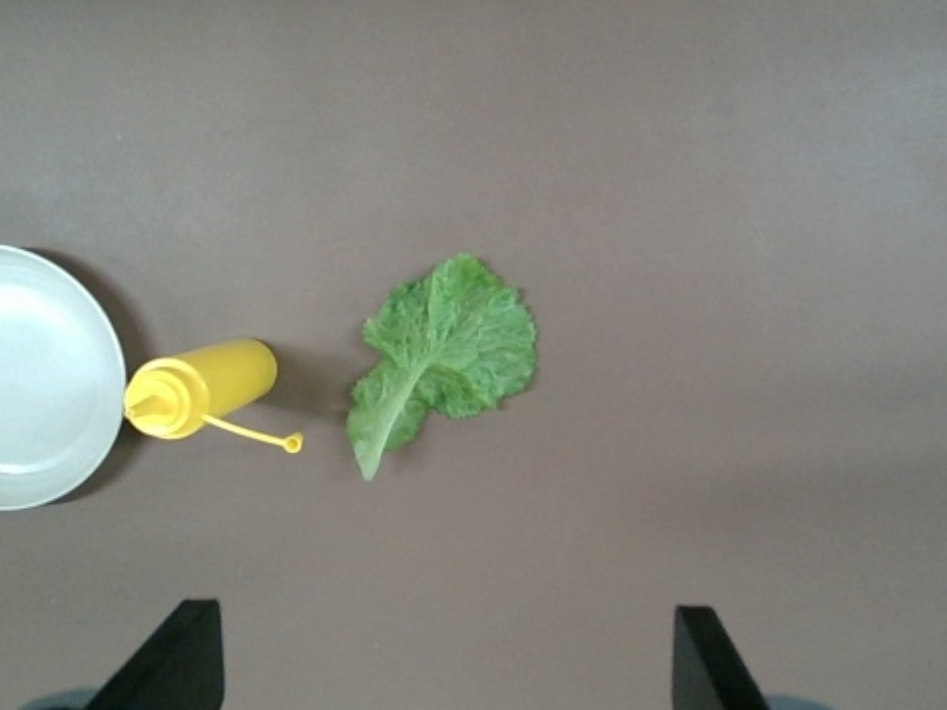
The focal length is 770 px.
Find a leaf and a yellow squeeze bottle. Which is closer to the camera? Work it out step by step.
Leaf: at (453, 334), depth ≈ 56.0 cm
Yellow squeeze bottle: at (178, 393), depth ≈ 43.2 cm
Comparison: 43.2 < 56.0
Answer: yellow squeeze bottle
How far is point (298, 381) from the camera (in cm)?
58.4
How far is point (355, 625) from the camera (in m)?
0.605
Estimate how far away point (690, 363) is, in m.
0.579
